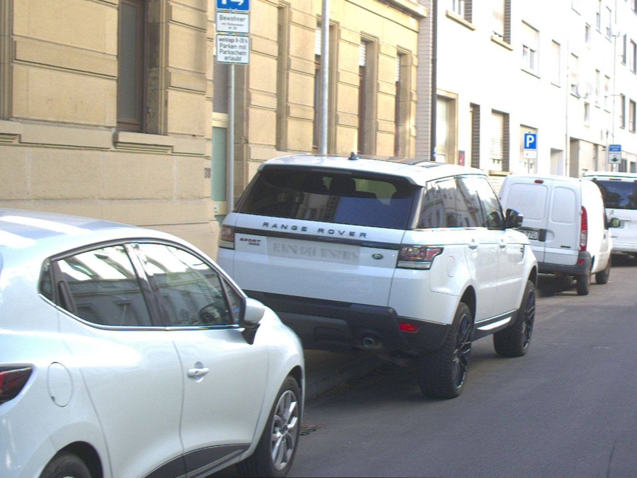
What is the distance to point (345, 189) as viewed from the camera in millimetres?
10278

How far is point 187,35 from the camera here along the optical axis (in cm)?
1422

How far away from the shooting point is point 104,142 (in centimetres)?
1257

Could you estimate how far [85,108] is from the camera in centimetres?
1229

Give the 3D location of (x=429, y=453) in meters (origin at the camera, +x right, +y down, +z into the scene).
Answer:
(0.69, 1.32, 8.51)

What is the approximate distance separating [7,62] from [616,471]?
609 centimetres

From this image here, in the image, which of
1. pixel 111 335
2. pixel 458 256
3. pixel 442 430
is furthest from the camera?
pixel 458 256

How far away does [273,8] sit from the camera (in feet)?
57.0

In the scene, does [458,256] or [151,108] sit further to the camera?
[151,108]

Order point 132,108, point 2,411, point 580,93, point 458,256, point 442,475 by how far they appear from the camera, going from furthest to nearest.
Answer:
point 580,93, point 132,108, point 458,256, point 442,475, point 2,411

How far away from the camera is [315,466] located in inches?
321

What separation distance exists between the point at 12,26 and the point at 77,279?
5996mm

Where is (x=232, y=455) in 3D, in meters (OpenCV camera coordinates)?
(-0.42, 1.05, 6.68)

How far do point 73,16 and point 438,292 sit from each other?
430 cm

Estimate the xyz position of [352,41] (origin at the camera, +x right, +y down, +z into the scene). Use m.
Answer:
(0.54, -3.14, 21.80)

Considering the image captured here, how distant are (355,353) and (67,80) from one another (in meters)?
3.75

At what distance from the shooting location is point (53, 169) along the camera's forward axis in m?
11.8

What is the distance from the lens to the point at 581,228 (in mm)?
20627

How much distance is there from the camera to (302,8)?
19.6m

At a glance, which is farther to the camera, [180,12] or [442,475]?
[180,12]

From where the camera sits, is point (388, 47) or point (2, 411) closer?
point (2, 411)

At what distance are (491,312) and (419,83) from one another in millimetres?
15023

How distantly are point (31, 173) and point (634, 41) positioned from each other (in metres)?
48.9
